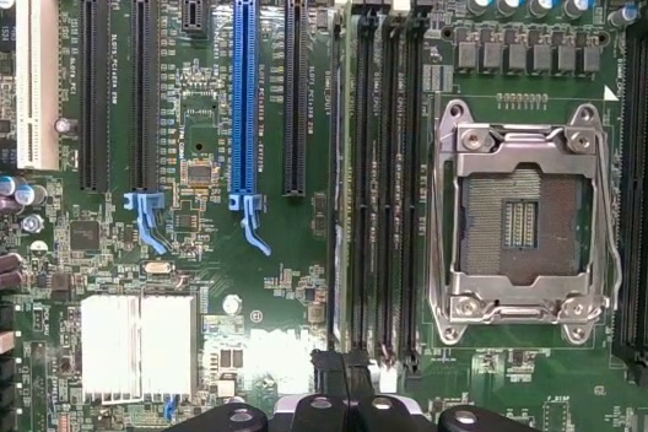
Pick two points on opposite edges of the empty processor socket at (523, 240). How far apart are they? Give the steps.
Real span ≈ 8.3 cm
Opposite edges: (523, 125), (523, 323)
Apparent span = 323 - 125 = 198 px
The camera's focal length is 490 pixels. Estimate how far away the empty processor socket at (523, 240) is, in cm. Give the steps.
Depth = focal length * real span / apparent span = 490 * 8.3 / 198 = 20.5 cm
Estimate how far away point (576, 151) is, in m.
0.20
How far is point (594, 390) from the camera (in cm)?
21.1
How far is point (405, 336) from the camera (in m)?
0.21
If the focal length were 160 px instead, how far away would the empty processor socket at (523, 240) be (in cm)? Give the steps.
Depth = focal length * real span / apparent span = 160 * 8.3 / 198 = 6.7 cm
